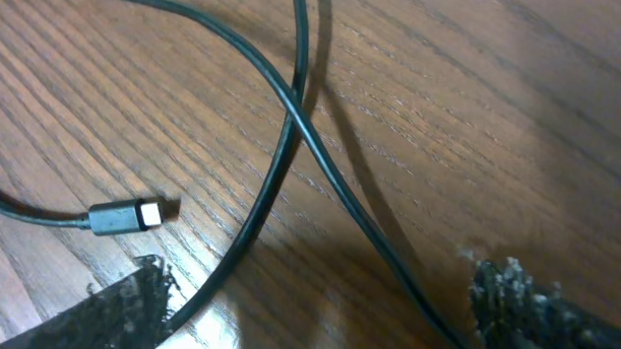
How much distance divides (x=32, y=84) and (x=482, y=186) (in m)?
0.190

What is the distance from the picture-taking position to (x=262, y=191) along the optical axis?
0.121 metres

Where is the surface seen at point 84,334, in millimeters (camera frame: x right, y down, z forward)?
(-45, 32, 66)

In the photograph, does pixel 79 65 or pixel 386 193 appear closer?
pixel 386 193

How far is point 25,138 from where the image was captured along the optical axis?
5.53 inches

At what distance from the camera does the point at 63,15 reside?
15.0cm

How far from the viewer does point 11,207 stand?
13.4 cm

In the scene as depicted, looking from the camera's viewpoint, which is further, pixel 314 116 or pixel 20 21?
pixel 20 21

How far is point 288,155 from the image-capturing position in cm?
12.3

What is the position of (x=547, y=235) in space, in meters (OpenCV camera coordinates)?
(0.077, 0.020, 0.106)

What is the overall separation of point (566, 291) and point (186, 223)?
13.0 centimetres

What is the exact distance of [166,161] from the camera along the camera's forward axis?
0.425 ft

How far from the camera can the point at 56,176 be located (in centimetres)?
13.5

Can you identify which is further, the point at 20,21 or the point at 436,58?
the point at 20,21

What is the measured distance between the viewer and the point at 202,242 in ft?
0.398

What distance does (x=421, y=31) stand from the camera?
125 millimetres

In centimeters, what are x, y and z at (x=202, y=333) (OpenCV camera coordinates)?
(-3.8, 5.6, 11.5)

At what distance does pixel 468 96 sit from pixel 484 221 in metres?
0.045

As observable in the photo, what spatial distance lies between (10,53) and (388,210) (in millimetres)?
181

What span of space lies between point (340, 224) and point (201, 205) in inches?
2.07

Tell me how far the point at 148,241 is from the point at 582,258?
5.88 inches
